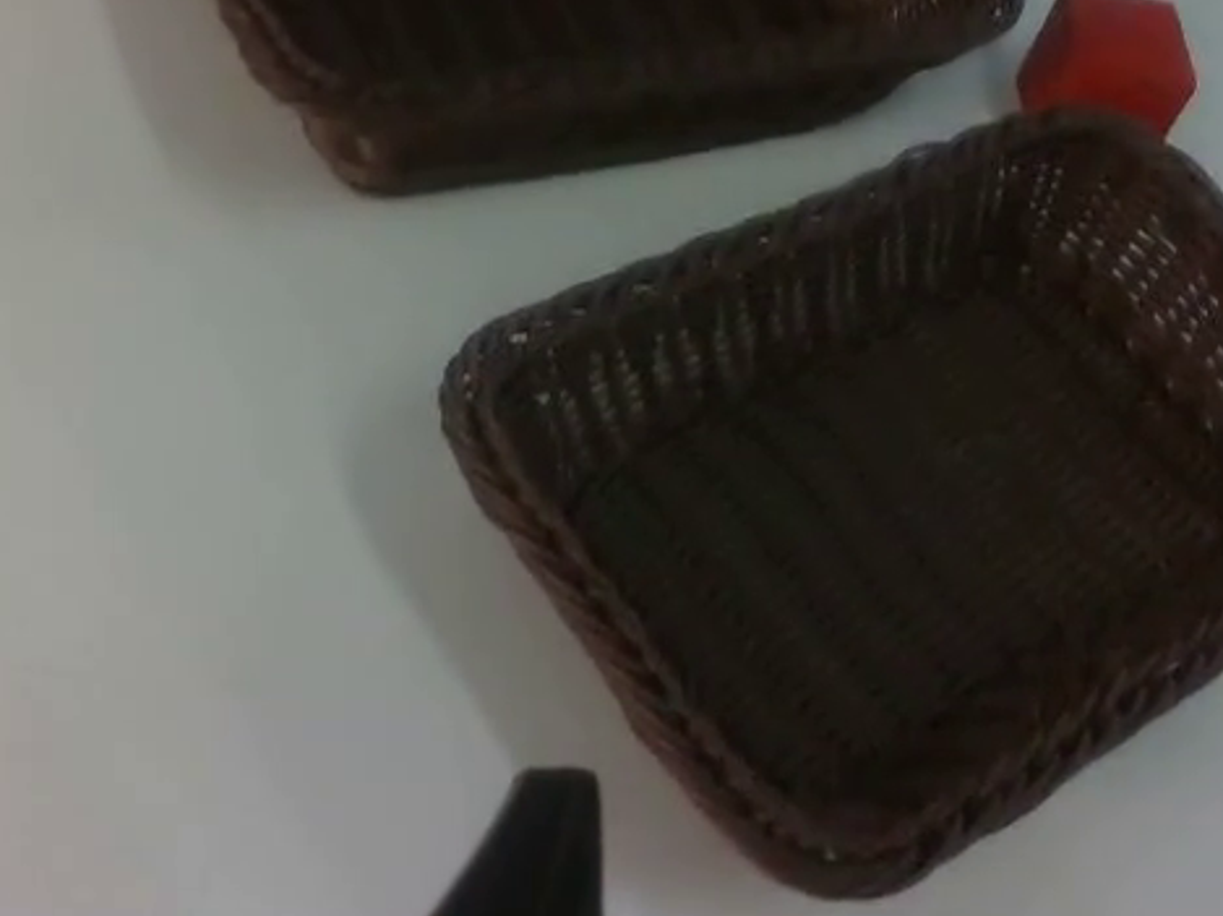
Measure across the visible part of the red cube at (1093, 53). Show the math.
Actual size ≈ 6.2 cm
Edges: (1036, 43), (1195, 73)
Apparent size = √((1195 - 1036)² + (73 - 43)²) = 162 px
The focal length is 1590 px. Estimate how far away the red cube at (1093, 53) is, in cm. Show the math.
Distance = focal length × actual size / apparent size = 1590 × 6.2 / 162 = 60.9 cm
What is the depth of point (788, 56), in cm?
55.0
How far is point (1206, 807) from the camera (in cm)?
49.2
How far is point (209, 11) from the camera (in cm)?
59.9
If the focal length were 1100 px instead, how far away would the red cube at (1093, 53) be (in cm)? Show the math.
Distance = focal length × actual size / apparent size = 1100 × 6.2 / 162 = 42.1 cm
